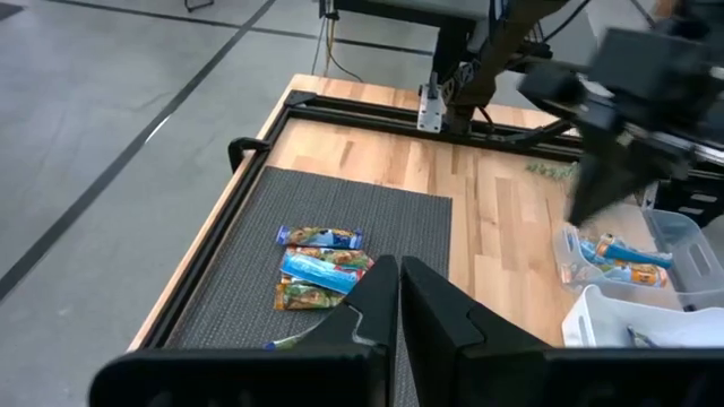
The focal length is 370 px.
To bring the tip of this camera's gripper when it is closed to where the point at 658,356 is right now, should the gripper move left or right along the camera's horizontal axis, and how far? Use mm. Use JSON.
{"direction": "right", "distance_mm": 18}

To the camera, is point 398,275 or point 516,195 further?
point 516,195

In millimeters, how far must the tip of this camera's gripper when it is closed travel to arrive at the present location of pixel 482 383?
60

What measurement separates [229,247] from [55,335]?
1176 millimetres

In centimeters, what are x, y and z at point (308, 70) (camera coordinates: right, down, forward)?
(-39.9, -95.7, 256.3)

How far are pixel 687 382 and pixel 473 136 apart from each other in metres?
0.79

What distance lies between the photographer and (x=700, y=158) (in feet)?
0.75

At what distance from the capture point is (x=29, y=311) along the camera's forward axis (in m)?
1.32

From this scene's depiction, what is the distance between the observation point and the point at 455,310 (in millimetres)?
71

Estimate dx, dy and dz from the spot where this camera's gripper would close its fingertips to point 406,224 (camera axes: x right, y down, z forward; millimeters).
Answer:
(61, 11, 518)

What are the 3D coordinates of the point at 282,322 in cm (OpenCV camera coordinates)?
(-11.3, 15.8, 50.0)

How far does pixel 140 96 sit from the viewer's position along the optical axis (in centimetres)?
224.7

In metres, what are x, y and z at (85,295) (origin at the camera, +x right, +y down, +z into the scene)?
(-1.058, 0.335, 1.370)

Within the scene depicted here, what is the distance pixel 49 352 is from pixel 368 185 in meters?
1.32

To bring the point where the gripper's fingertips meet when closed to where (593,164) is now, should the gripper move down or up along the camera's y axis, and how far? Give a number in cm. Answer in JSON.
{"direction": "up", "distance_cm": 5.1}

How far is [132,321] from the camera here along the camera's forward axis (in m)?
1.31

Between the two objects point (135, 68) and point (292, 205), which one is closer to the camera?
point (292, 205)

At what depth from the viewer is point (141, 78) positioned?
2379 millimetres

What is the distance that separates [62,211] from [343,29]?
238.3 cm

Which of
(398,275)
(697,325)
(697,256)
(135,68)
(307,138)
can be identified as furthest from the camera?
(135,68)

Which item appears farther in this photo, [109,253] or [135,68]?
[135,68]

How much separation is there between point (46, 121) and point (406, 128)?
2284 millimetres

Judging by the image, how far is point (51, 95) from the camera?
7.211 ft

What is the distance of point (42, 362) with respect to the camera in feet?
3.95

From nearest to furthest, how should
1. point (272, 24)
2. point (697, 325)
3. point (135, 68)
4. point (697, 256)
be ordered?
point (697, 325) < point (697, 256) < point (135, 68) < point (272, 24)

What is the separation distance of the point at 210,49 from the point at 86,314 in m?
2.08

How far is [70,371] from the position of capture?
118.8cm
